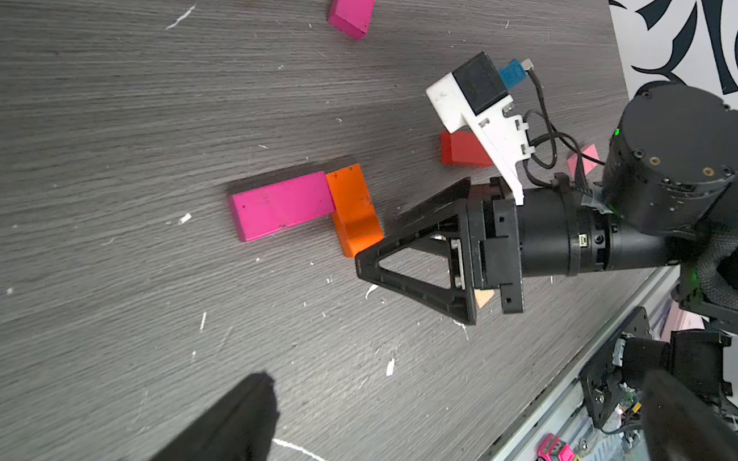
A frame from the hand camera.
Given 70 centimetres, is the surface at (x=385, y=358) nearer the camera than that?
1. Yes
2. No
1
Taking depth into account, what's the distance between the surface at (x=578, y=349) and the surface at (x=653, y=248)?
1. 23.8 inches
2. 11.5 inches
2
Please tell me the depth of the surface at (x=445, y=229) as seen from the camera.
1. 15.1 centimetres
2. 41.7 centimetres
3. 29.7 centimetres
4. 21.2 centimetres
4
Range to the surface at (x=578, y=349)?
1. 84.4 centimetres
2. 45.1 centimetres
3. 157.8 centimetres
2
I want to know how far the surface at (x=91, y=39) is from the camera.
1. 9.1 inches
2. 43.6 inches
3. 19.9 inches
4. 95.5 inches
1
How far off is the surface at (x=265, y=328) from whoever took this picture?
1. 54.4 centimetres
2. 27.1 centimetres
2
